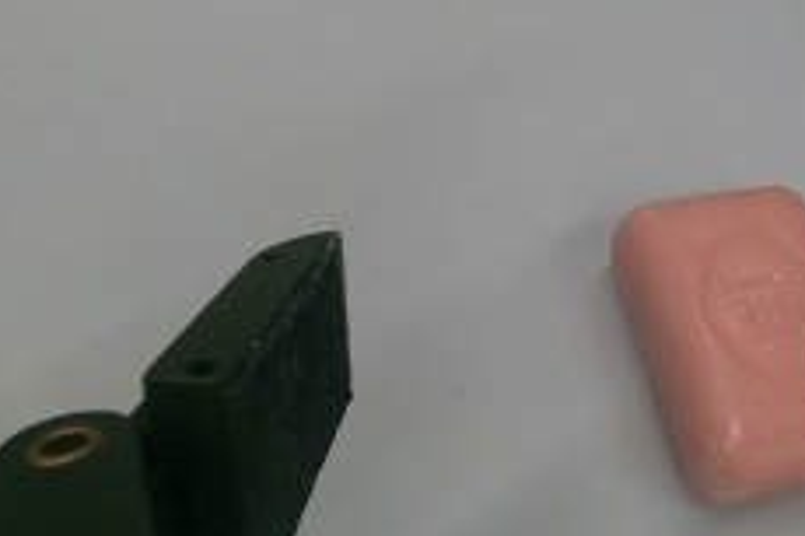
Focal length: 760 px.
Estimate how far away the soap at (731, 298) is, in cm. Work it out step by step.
Actual size ≈ 7.6 cm
Edge pixels: (707, 193), (778, 493)
Apparent size = √((778 - 707)² + (493 - 193)²) = 308 px
Distance = focal length × actual size / apparent size = 760 × 7.6 / 308 = 18.8 cm
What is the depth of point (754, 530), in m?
0.182
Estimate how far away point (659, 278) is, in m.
0.190
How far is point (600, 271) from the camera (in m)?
0.220
